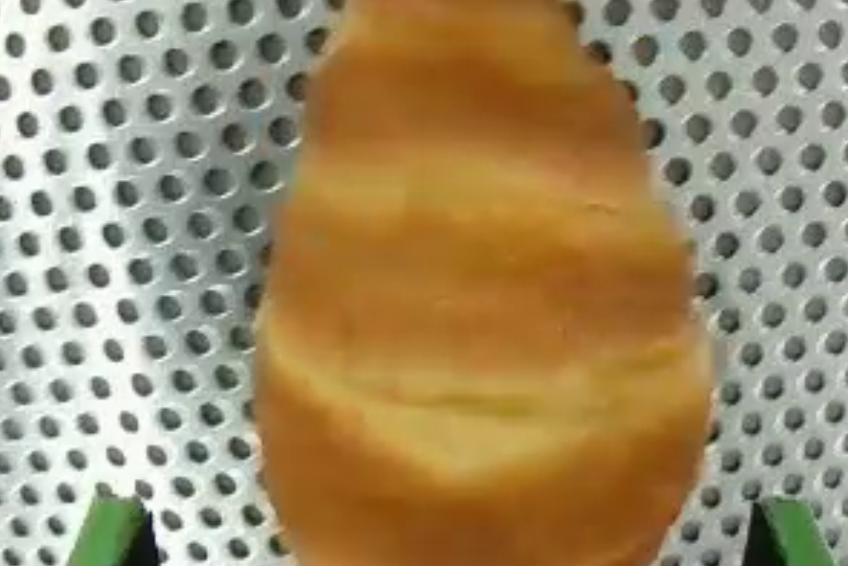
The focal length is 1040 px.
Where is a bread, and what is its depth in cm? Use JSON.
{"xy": [478, 374], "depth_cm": 13.0}
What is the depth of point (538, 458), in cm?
13.1
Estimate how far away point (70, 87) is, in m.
0.169
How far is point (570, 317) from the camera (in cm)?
13.1
